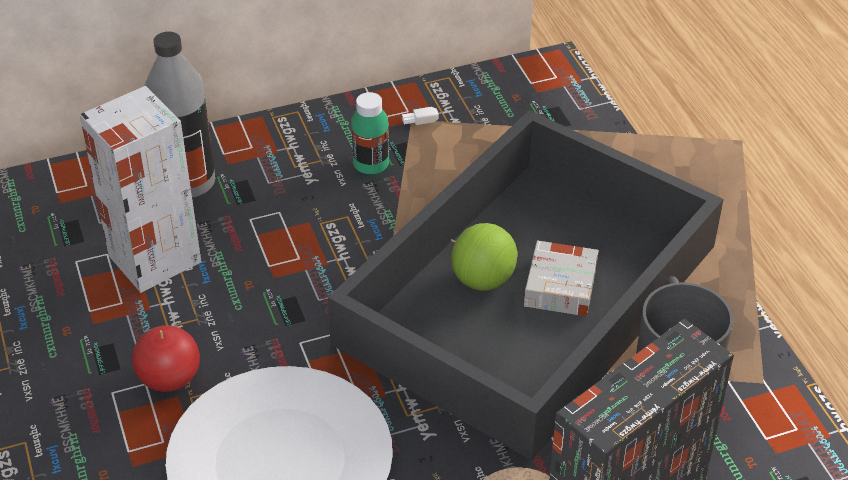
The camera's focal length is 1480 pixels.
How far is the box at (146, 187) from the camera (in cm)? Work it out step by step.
Physical size ~ 10.4 cm
Opposite edges: (97, 198), (188, 179)
Size in the image = sqrt((188 - 97)**2 + (198 - 179)**2) = 93 px
Distance from the camera = focal length * physical size / size in the image = 1480 * 10.4 / 93 = 165.5 cm
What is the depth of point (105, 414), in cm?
153.2
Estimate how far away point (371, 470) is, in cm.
146.7
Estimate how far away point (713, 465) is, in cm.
148.7
